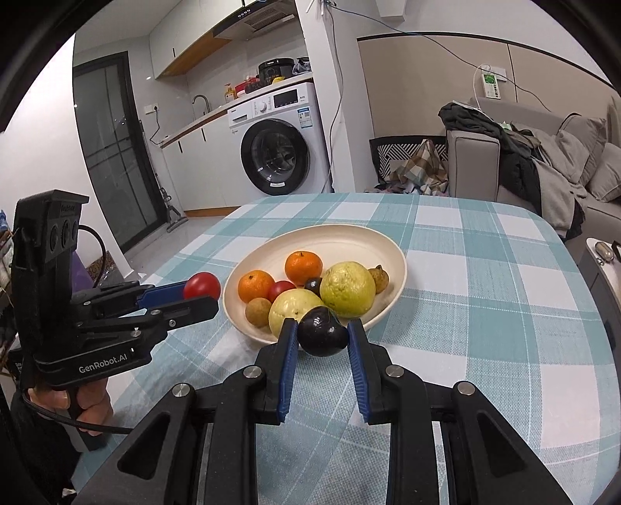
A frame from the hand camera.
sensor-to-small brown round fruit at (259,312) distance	222 mm.
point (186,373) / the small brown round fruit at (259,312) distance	108 mm.
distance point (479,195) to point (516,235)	773 mm.
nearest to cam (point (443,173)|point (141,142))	Point (443,173).
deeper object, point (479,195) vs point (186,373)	Point (479,195).
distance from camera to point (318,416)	156 mm.
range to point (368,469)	114 mm.
